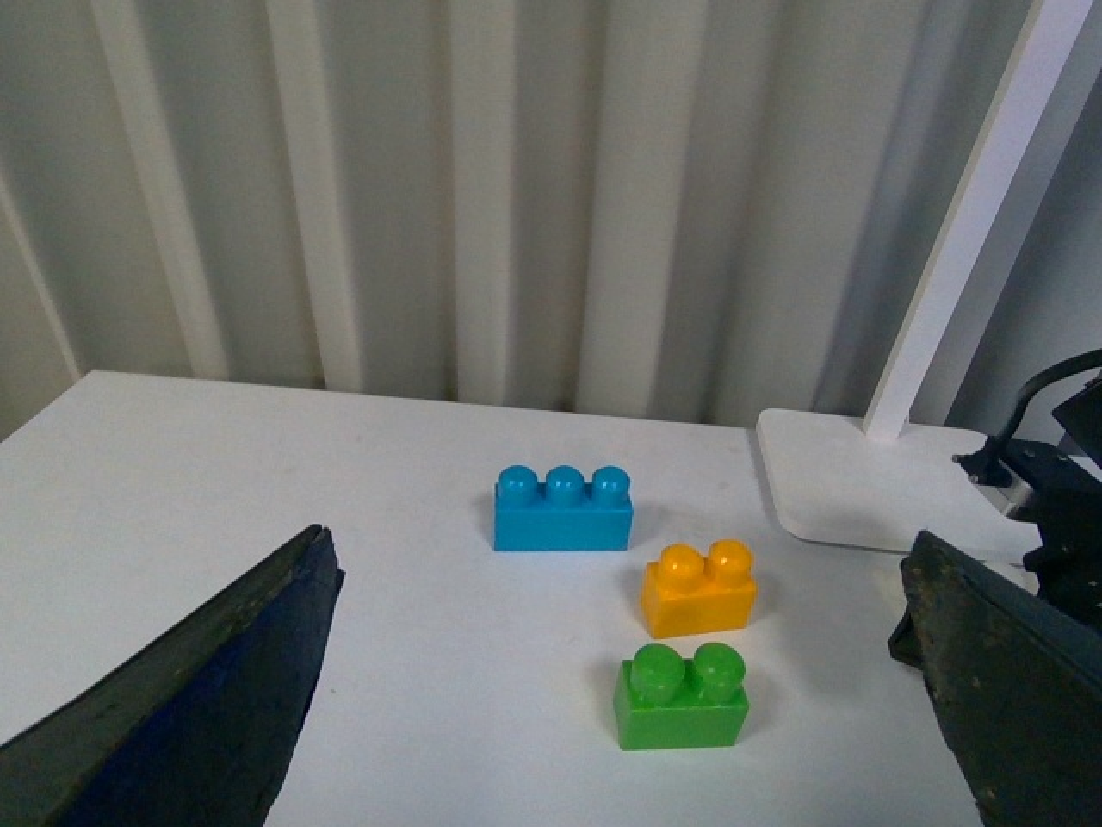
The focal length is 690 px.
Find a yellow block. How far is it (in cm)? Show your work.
Pixel: (696, 588)
Edge pixels: (640, 595), (755, 580)
Apparent size = √((755 - 640)² + (595 - 580)²) = 116 px
True size ≈ 7.2 cm
Depth = focal length × true size / apparent size = 690 × 7.2 / 116 = 42.8 cm
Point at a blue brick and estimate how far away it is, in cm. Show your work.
Pixel: (562, 507)
Edge pixels: (495, 508), (632, 508)
Apparent size = 632 - 495 = 137 px
True size ≈ 9.6 cm
Depth = focal length × true size / apparent size = 690 × 9.6 / 137 = 48.4 cm
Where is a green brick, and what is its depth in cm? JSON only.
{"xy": [682, 696], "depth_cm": 35.9}
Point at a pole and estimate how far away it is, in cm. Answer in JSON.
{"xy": [965, 224], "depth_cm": 49.5}
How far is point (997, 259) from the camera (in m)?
0.560
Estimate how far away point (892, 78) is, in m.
0.531
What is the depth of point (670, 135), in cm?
55.7
